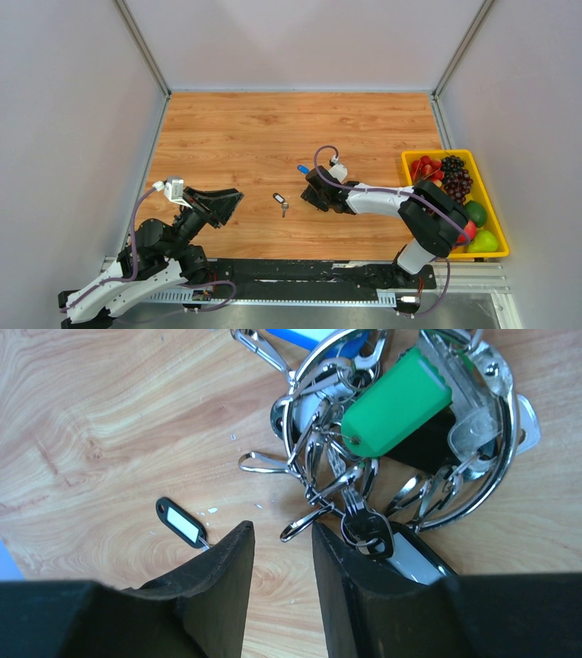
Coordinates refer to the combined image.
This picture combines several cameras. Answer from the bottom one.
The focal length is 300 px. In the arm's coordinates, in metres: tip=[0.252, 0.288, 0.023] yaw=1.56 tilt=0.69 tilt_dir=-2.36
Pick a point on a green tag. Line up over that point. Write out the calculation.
Green tag: pixel (394, 401)
Going straight down, the gripper lands at: (287, 518)
Offset right in the image ≈ 0.049 m
Offset up in the image ≈ 0.064 m
Image right, in the arm's axes = (cos(yaw), sin(yaw)) = (cos(1.56), sin(1.56)) = (0.011, 1.000)
Image up, in the arm's axes = (-sin(yaw), cos(yaw)) = (-1.000, 0.011)
Move = offset right · image right + offset up · image up = 0.049 · (0.011, 1.000) + 0.064 · (-1.000, 0.011) = (-0.063, 0.050) m
Goal = tip + move = (0.252, 0.288) + (-0.063, 0.050) = (0.189, 0.338) m
Distance to move = √((-0.063)² + 0.050²) = 0.080 m
Lined up already (within 0.02 m)? 0.080 ≥ 0.02, so no
